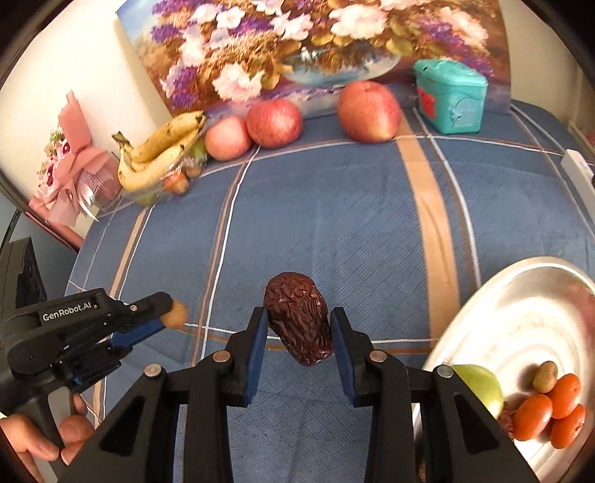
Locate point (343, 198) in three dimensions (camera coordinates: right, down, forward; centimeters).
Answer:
(4.3, -5.3, 20.4)

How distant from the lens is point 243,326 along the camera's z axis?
0.184 metres

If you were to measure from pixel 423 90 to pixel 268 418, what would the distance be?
1.228 ft

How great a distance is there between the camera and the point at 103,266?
0.337 meters

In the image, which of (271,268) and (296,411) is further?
(271,268)

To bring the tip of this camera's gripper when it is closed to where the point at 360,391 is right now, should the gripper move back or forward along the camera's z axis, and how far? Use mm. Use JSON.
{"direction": "back", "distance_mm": 66}

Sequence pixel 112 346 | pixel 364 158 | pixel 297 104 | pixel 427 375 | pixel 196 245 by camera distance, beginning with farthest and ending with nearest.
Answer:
pixel 297 104, pixel 196 245, pixel 364 158, pixel 112 346, pixel 427 375

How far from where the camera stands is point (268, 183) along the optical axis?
25.2 centimetres

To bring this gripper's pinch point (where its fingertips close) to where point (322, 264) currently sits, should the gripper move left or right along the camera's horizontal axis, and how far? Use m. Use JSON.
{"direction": "right", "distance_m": 0.020}

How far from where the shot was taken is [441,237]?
6.09 inches

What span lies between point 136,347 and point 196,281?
125 millimetres

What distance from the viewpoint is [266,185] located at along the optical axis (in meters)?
0.251

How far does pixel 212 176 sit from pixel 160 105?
275 mm

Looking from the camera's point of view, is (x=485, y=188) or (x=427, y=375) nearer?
(x=427, y=375)

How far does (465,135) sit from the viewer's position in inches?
7.68

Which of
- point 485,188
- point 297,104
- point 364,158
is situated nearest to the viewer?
point 485,188

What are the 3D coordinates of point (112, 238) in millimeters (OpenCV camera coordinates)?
(-393, -35, 370)

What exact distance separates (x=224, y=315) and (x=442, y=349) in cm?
17.6

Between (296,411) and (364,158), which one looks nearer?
(296,411)

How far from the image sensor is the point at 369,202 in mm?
192

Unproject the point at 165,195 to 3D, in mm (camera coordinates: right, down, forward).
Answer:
(-225, -102, 335)

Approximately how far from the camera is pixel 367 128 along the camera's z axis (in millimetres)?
211

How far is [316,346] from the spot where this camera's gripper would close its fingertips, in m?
0.022

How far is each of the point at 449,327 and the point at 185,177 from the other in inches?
14.65

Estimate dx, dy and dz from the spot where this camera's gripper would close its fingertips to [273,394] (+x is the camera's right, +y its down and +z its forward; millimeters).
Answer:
(-18, 69, 20)

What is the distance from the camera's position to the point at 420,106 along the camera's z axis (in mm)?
228

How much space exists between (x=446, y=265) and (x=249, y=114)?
0.951ft
